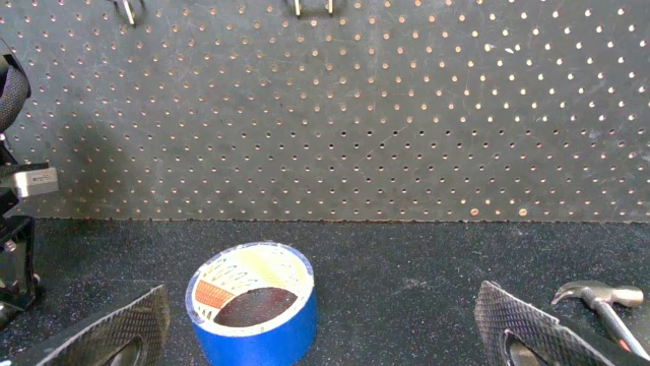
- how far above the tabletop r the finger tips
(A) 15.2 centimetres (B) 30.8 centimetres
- (A) 15.2 centimetres
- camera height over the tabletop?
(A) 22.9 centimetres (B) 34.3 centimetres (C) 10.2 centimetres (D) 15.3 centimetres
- (A) 22.9 centimetres
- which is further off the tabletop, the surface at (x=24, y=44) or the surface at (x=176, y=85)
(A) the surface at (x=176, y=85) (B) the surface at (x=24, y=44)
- (B) the surface at (x=24, y=44)
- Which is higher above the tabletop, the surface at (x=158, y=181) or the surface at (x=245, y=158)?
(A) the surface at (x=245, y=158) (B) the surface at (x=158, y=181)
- (A) the surface at (x=245, y=158)
